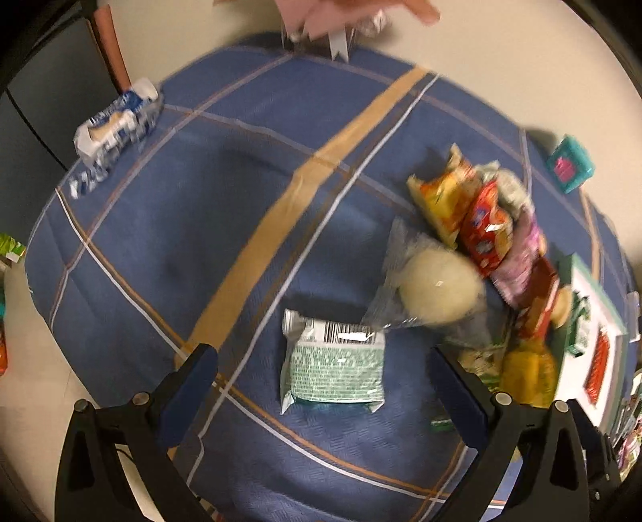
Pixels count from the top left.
Okay, how far behind the point at 456,287 does the point at 243,287 sit?
roughly 3.7 cm
Okay, how far behind the point at 452,371 does the point at 148,197 sit?
roughly 11.9 cm
Okay, how far behind the point at 265,382 does the point at 442,163 sit?
roughly 7.6 cm
Is the point at 318,238 out past 10 cm from the camera? Reply YES or NO.
YES
Next, the distance between the point at 148,197 and the point at 452,371.
roughly 28.3 cm
